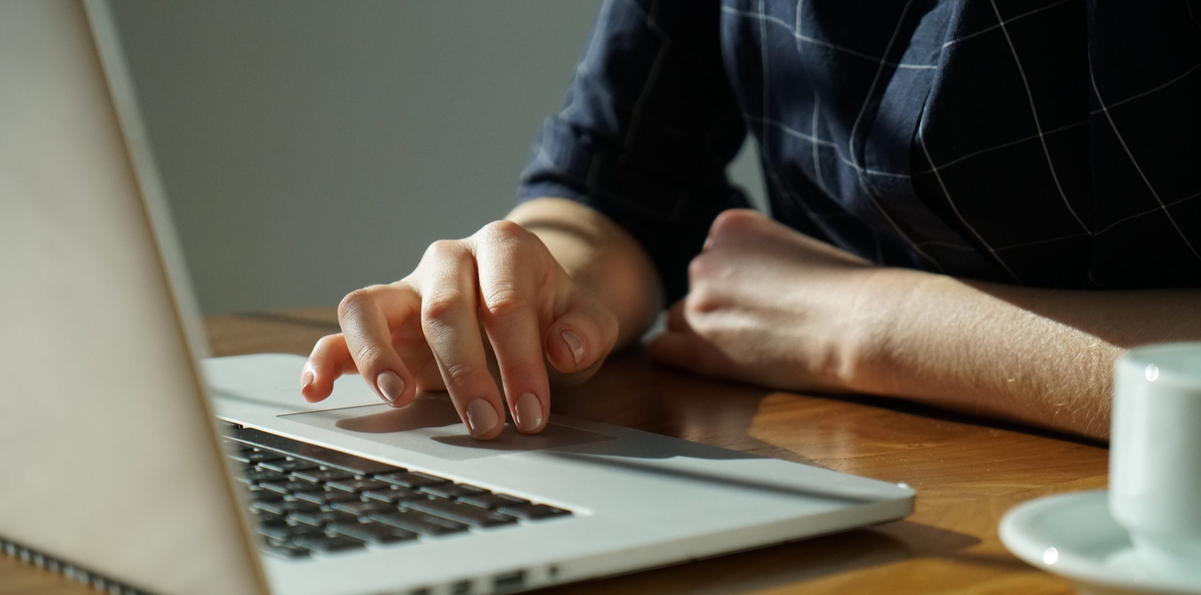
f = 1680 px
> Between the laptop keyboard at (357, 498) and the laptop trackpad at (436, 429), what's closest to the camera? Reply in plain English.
The laptop keyboard at (357, 498) and the laptop trackpad at (436, 429) differ in depth, and the closer of them is the laptop keyboard.
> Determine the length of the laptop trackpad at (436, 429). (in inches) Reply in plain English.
The true length of the laptop trackpad at (436, 429), not its pixel size, is 4.8in.
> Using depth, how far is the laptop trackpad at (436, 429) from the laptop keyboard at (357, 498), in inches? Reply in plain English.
Taking depth into account, the laptop trackpad at (436, 429) and the laptop keyboard at (357, 498) are 4.5in apart.
